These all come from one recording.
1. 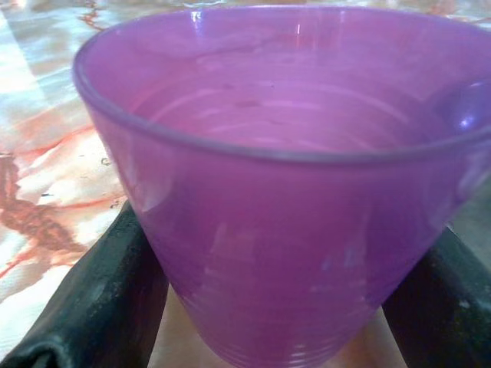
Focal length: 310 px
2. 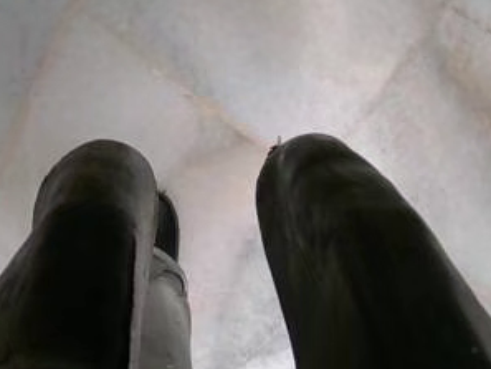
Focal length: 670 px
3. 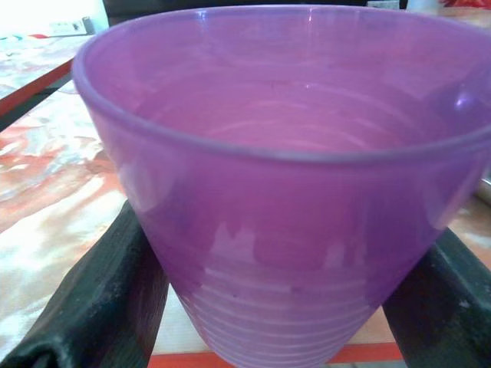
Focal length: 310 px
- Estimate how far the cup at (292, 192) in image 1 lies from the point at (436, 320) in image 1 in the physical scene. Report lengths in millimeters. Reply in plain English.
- They're about 43 mm apart.
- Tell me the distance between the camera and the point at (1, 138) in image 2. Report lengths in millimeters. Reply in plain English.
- Estimated at 605 mm.
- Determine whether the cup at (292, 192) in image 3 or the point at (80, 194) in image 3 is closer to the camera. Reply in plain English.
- The cup at (292, 192) in image 3 is closer to the camera.
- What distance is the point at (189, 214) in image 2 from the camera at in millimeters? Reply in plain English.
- It's roughly 628 mm from the lens.
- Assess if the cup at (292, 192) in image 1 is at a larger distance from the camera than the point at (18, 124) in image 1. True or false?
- false
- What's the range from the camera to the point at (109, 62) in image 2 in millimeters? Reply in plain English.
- The depth is 614 mm.
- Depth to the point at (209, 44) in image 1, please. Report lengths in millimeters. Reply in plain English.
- It's about 81 mm away.
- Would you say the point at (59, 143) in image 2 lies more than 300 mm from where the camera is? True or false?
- true
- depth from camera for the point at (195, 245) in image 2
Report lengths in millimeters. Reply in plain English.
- It's about 631 mm away.
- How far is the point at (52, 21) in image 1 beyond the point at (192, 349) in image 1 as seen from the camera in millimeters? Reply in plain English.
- Roughly 277 mm.
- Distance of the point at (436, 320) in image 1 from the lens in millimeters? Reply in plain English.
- Estimated at 60 mm.
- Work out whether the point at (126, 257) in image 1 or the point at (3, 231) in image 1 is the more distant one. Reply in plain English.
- It's the point at (3, 231) in image 1.
